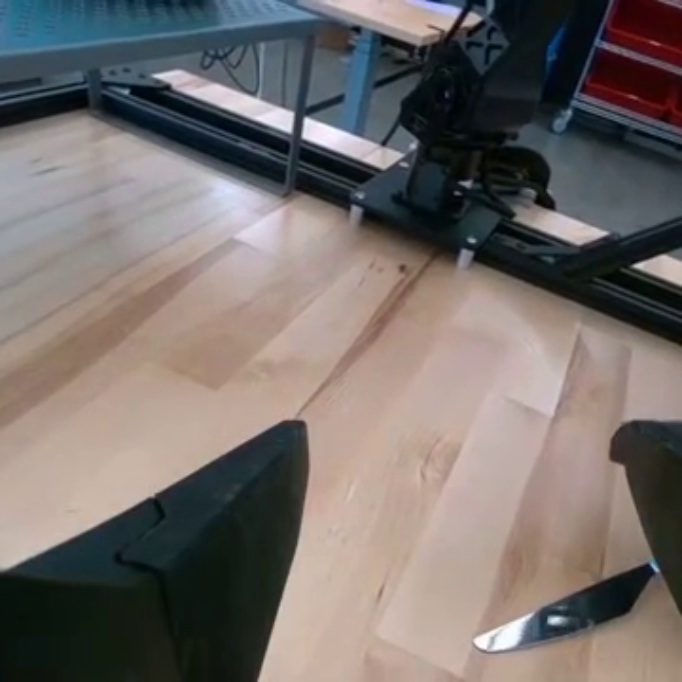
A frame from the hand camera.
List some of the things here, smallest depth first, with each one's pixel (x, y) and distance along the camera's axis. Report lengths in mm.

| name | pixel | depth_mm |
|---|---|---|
| metal knife | [603, 601] | 300 |
| red plastic bin | [628, 84] | 3779 |

